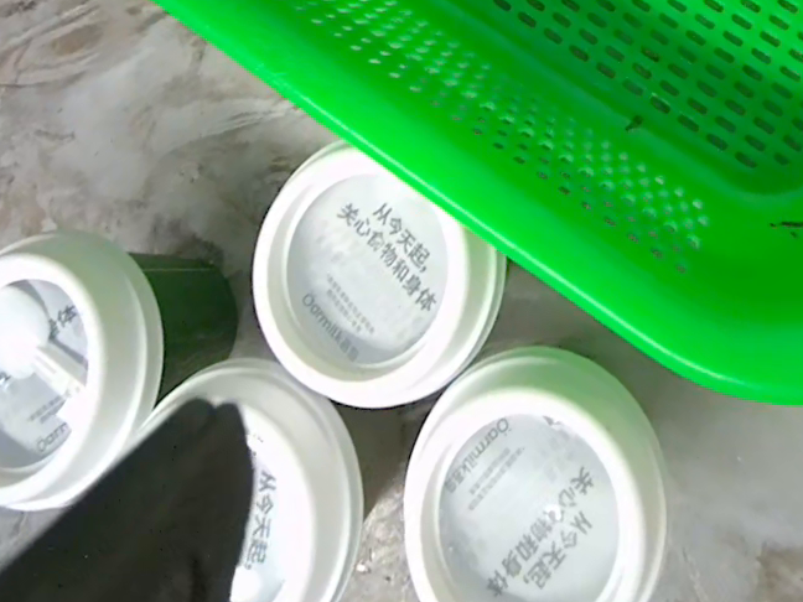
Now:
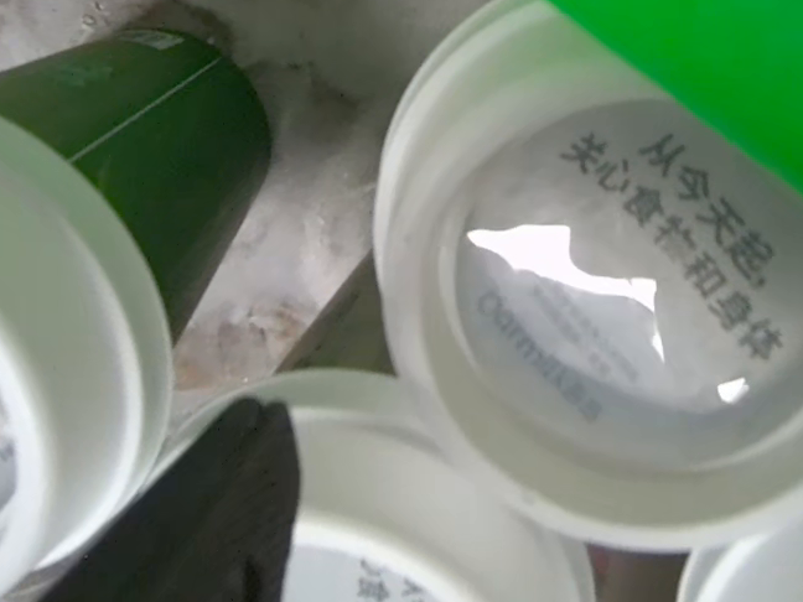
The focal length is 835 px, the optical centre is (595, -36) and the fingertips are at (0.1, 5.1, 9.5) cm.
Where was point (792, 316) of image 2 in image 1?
[440, 286]
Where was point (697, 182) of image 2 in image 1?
[396, 224]
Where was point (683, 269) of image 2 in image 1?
[391, 268]
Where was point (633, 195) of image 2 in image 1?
[371, 236]
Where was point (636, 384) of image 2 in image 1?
[371, 332]
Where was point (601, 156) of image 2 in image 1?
[356, 217]
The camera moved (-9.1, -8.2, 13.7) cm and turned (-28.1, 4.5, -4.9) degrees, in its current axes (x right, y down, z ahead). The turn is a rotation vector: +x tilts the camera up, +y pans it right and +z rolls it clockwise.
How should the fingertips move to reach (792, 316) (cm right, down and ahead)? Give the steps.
Same point in image 1: (440, 286)
Lens distortion: small
Without the rotation = (440, 286) rotated by (28.1, -4.5, 4.9) degrees = (372, -153)
Disparity in y = -153 - 316 = -469 px
Pixels from centre = -153 - (-36) = -117 px
Depth = (focal length × move down - pixels from centre × move ahead) / disparity = (835 × (-8.2) - (-117) × 13.7) / (-469) = (-6847 - (-1602.9)) / (-469) = -5244.1 / (-469) = 11.2 cm
Right of the camera ≈ 2.6 cm
Down from the camera ≈ 4.4 cm
Offset = (right, down, depth) - fingertips = (2.6, 4.4, 11.2) - (0.1, 5.1, 9.5) = (2.5, -0.7, 1.7) cm
Between the fingers? no
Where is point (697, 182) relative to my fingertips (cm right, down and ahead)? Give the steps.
Same point in image 1: (396, 224)
Lens distortion: small
Without the rotation = (396, 224) rotated by (28.1, -4.5, 4.9) degrees = (326, -215)
Disparity in y = -215 - 182 = -397 px
Pixels from centre = -215 - (-36) = -179 px
Depth = (focal length × move down - pixels from centre × move ahead) / disparity = (835 × (-8.2) - (-179) × 13.7) / (-397) = (-6847 - (-2452.3)) / (-397) = -4394.7 / (-397) = 11.1 cm
Right of the camera ≈ 1.3 cm
Down from the camera ≈ 2.7 cm
Offset = (right, down, depth) - fingertips = (1.3, 2.7, 11.1) - (0.1, 5.1, 9.5) = (1.2, -2.4, 1.6) cm
Between the fingers? no
